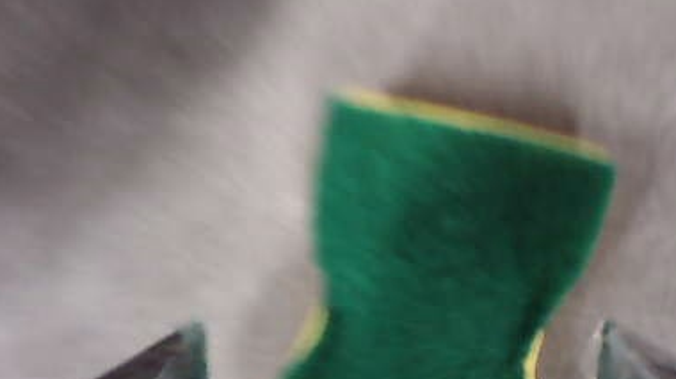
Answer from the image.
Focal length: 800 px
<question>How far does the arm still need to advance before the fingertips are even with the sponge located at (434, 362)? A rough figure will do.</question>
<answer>About 4 cm</answer>
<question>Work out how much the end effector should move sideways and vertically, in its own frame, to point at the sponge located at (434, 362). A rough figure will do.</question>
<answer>Right by 1 cm, down by 3 cm</answer>
